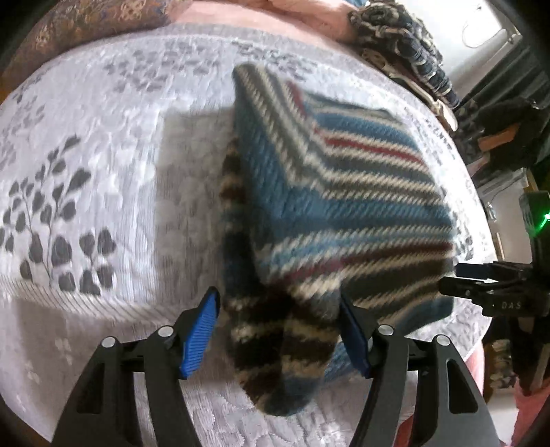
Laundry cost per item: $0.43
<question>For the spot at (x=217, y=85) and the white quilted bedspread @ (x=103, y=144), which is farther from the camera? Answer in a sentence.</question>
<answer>Depth comparison of the spot at (x=217, y=85) and the white quilted bedspread @ (x=103, y=144): the farther is the spot at (x=217, y=85).</answer>
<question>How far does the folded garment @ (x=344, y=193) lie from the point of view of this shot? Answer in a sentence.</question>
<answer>The range from the camera to the folded garment @ (x=344, y=193) is 13.9 cm.</answer>
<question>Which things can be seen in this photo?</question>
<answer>A blue, cream and dark red striped knit garment, a pale leaf-patterned bedspread, a dark checked cloth, black gripper fingers, and a black device with a green light.</answer>
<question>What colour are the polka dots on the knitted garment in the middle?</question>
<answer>The knitted garment has no polka dots; it is striped.</answer>
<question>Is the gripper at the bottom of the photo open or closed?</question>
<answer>Open</answer>
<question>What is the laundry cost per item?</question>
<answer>$0.43</answer>
